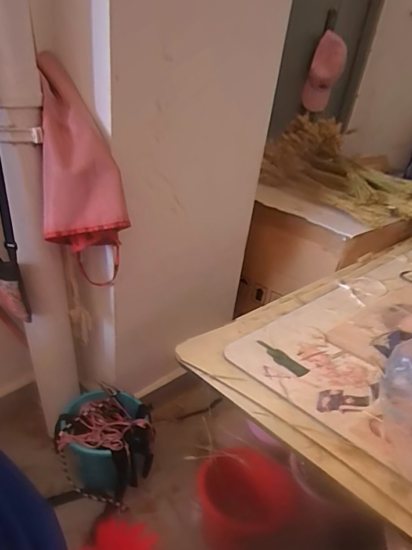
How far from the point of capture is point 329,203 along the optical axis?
1316mm

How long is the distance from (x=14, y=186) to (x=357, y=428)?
747mm

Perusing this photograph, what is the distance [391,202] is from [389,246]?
0.14 m

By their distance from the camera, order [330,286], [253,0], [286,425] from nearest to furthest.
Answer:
1. [286,425]
2. [330,286]
3. [253,0]

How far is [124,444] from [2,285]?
17.15 inches

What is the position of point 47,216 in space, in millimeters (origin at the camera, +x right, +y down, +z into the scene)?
(-286, -99, 701)

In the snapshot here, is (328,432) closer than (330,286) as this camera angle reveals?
Yes

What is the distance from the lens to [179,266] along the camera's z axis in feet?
3.53

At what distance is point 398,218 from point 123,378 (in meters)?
0.95

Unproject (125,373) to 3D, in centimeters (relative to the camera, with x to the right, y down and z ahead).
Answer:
(-23.7, 29.0, 107.5)

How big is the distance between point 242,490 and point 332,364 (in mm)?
350

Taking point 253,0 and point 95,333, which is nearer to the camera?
point 95,333

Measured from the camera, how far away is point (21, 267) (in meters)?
0.80

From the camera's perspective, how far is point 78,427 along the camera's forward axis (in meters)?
0.86

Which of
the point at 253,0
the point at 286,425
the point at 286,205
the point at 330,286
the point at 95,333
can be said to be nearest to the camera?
the point at 286,425

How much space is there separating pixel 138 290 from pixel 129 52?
52.2cm

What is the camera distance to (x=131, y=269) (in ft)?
3.33

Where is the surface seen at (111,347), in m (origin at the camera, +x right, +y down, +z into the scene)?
(-0.253, 0.195, 0.988)

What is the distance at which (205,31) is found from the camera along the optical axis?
3.735ft

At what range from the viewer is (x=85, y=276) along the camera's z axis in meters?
0.88

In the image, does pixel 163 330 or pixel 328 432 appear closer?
pixel 328 432

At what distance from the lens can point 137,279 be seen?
1.04m

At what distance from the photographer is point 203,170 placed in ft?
3.19
